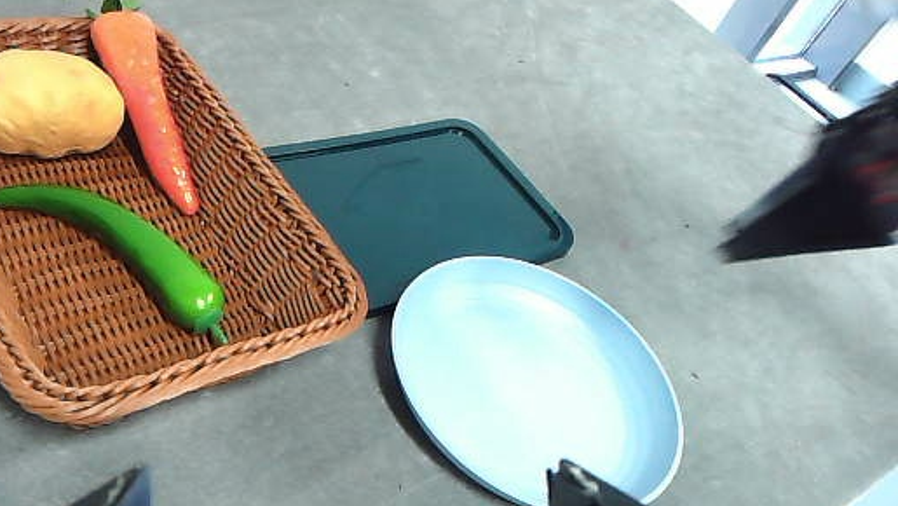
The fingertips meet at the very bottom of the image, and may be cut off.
Input: From the wrist camera view, is the pepper on the gripper's left side?
(a) Yes
(b) No
Output: (a) Yes
Input: what depth is the pepper at
(a) 7.2 inches
(b) 17.7 inches
(c) 11.3 inches
(d) 27.7 inches
Output: (b) 17.7 inches
